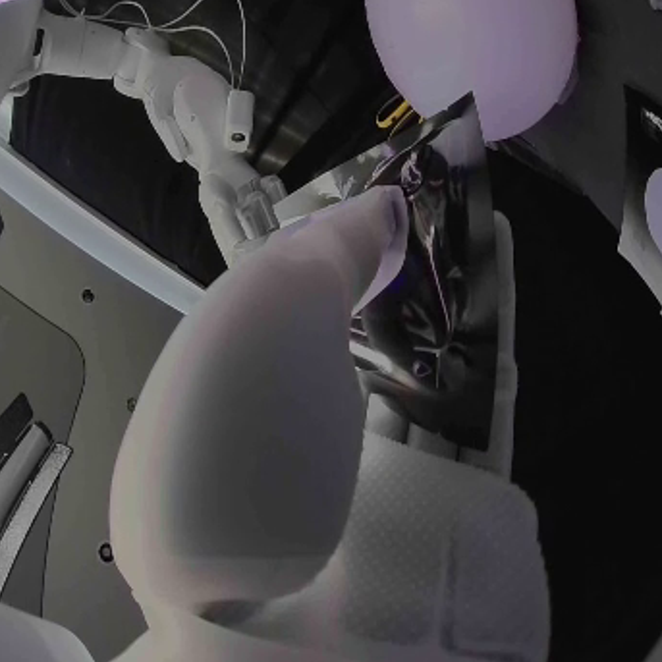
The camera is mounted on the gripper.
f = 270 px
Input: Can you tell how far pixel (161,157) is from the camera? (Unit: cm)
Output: 108.6 centimetres
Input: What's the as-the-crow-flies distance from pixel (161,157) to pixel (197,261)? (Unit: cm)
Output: 64.8 centimetres
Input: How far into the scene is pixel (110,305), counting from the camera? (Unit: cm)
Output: 118.5 centimetres
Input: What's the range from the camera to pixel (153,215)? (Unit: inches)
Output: 52.0 inches
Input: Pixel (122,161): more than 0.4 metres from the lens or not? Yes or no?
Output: yes
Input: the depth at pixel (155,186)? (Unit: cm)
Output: 119.5 centimetres
